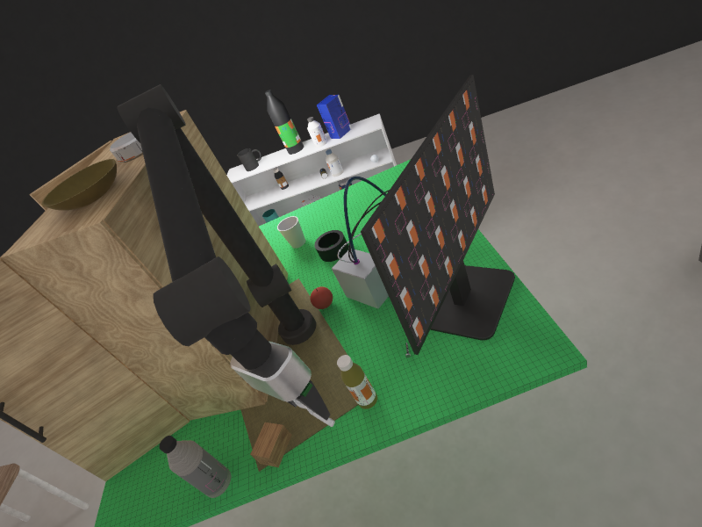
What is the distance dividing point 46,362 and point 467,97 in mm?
1020

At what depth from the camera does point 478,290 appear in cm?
107.7

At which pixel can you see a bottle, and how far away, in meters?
(357,382), 0.894 meters

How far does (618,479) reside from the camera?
4.896 feet

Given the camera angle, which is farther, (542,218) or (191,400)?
(542,218)

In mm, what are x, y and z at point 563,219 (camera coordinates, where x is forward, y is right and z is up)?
(2482, 1217, 253)

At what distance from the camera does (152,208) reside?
0.844 m

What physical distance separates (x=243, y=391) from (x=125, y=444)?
0.317 m

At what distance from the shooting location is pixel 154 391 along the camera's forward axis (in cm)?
101.7

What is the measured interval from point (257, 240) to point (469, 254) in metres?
0.606

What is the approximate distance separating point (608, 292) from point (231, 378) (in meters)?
1.816

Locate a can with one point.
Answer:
(126, 148)

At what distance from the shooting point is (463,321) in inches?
40.28

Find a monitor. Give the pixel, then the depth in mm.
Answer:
(440, 232), 882 mm

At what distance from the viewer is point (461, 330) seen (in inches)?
39.67

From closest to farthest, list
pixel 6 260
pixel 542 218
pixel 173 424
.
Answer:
pixel 6 260 < pixel 173 424 < pixel 542 218

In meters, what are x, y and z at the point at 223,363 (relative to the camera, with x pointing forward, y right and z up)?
(0.957, -0.281, -0.220)

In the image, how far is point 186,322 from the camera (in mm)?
500

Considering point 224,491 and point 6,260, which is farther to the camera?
point 224,491

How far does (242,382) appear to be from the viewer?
1.004 meters
